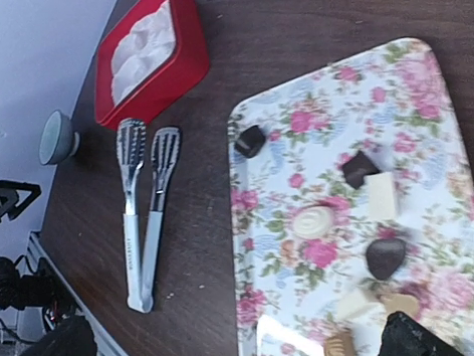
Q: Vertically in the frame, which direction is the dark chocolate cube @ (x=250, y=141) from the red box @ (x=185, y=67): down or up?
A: down
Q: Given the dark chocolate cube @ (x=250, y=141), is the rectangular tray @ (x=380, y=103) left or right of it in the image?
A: right
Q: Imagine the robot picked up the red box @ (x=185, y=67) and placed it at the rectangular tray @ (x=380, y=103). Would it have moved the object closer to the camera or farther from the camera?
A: closer
